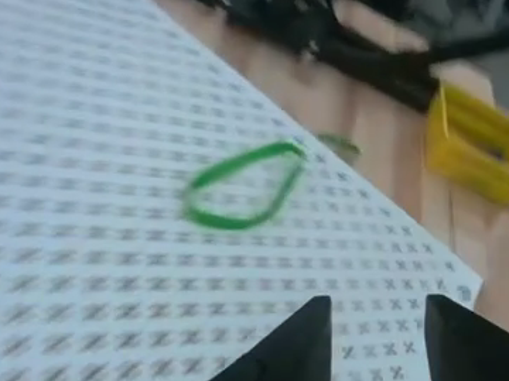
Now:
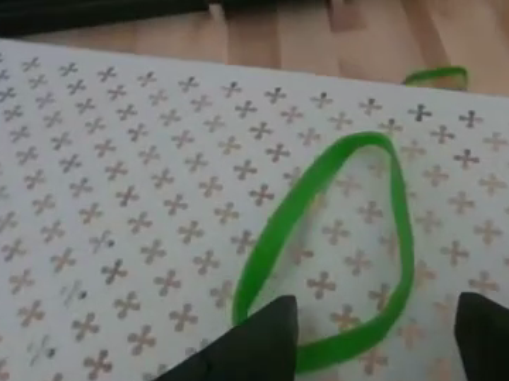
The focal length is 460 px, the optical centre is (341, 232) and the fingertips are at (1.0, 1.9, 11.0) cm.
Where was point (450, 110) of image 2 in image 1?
[335, 168]
